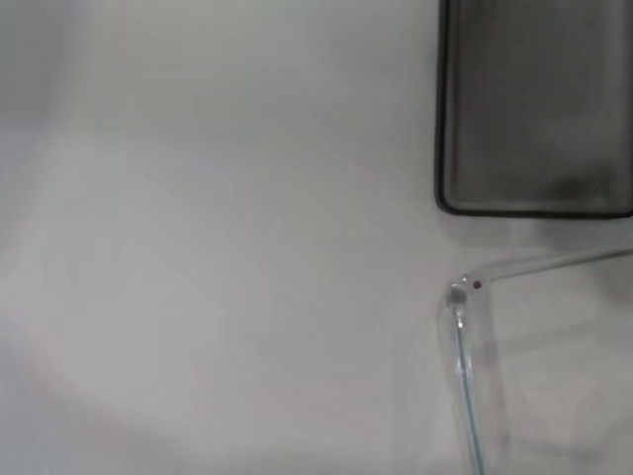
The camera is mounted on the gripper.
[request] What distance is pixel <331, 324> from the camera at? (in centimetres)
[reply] 22.9 centimetres
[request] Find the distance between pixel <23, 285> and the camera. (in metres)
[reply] 0.236 metres
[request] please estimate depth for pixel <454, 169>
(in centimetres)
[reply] 22.6 centimetres
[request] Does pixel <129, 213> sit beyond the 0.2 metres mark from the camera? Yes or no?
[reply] Yes
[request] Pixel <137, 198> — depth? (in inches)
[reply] 9.3 inches
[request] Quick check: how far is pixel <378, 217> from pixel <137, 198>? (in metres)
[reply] 0.094 metres
